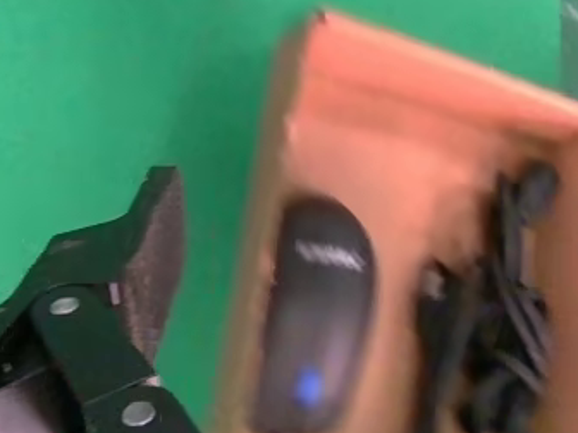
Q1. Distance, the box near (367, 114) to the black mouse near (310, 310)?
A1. It comes to 0.115 m.

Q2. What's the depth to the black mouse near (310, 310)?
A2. Somewhere near 0.319 m.

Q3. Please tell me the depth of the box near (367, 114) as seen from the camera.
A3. 0.381 m.

